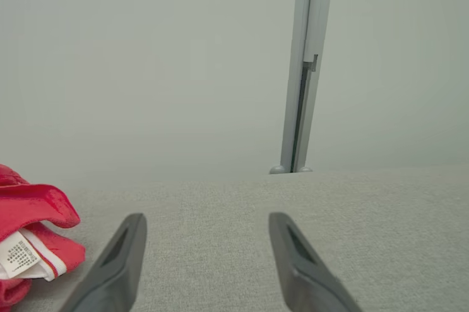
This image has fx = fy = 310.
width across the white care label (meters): 0.025
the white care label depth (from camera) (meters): 0.234
